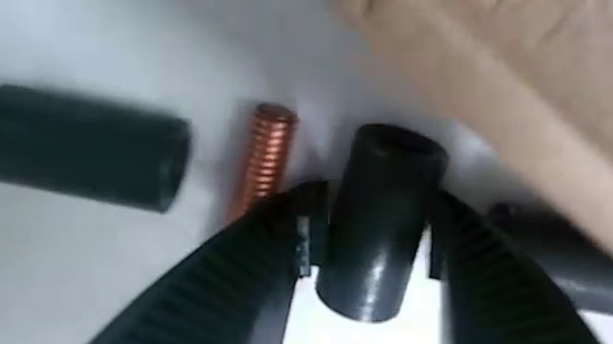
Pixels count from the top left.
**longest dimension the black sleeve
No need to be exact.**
36 millimeters

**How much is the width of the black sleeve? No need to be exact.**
17 millimeters

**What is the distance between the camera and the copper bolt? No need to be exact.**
106 millimeters

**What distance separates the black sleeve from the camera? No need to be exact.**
103 millimeters

